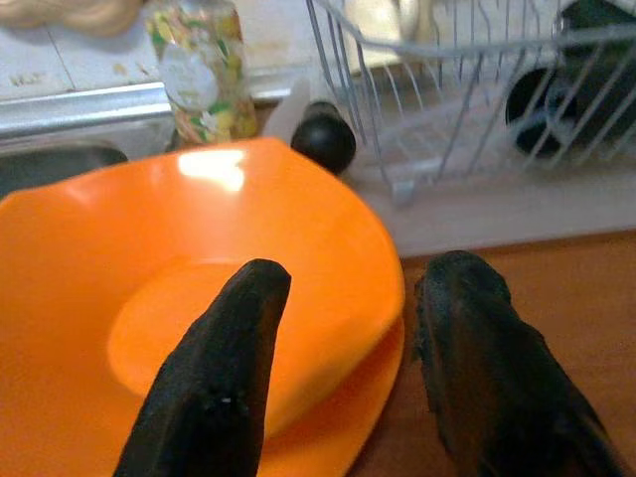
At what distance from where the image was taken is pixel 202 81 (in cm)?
35.3

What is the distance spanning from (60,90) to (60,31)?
2.76 inches

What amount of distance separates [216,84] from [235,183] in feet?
0.507

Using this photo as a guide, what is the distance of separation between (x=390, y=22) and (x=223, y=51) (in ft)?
0.477

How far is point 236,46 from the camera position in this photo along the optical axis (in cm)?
35.5

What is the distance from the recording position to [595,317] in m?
0.202

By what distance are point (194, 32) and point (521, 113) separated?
26.4 centimetres

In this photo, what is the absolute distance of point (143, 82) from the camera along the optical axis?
0.483m

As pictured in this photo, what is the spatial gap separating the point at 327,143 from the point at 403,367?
15.4cm

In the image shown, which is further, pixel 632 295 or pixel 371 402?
pixel 632 295

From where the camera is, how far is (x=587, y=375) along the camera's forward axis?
17.8 cm

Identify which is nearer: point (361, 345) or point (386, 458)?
point (361, 345)

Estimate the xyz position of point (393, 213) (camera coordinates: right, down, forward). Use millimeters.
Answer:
(49, -14, 263)

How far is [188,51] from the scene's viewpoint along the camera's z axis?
0.339m

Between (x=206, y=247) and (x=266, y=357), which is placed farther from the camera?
(x=206, y=247)

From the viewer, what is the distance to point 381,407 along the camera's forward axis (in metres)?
0.164

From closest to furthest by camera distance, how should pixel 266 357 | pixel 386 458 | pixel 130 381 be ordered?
1. pixel 266 357
2. pixel 386 458
3. pixel 130 381

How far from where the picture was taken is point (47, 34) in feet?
1.462

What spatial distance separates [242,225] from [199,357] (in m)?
0.183

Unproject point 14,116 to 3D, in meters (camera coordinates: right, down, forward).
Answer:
(-0.357, -0.139, 0.469)

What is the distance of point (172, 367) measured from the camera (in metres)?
0.065

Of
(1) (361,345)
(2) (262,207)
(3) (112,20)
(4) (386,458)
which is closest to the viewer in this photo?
(1) (361,345)

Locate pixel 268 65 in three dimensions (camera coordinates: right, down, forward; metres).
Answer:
(-0.058, -0.202, 0.473)
